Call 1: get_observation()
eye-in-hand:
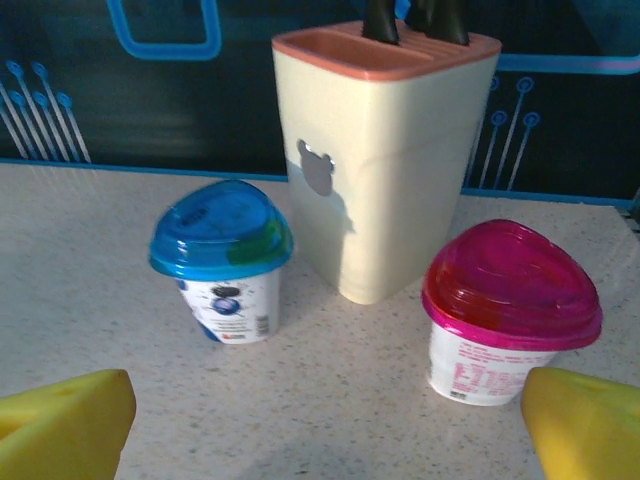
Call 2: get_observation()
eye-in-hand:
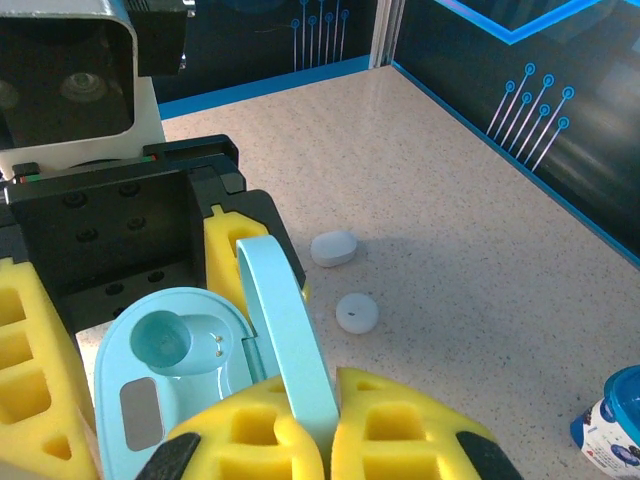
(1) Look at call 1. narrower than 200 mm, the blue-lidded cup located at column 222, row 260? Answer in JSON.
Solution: {"estimate": true}
